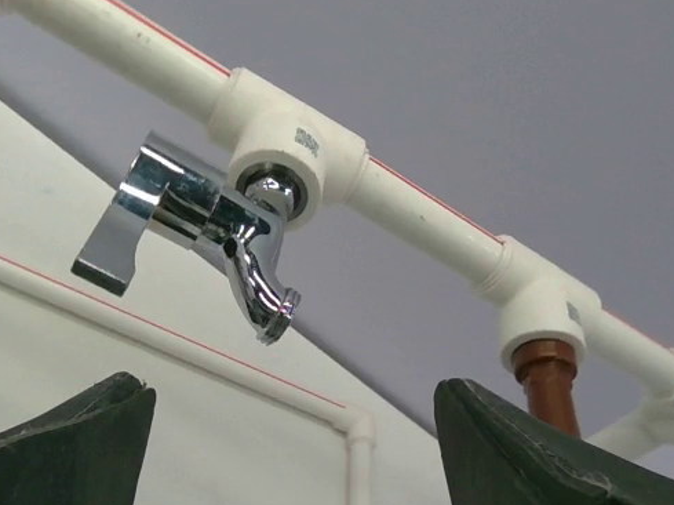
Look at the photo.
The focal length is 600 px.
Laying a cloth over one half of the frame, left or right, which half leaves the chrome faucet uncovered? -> right
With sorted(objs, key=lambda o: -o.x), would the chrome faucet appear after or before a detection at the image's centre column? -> after
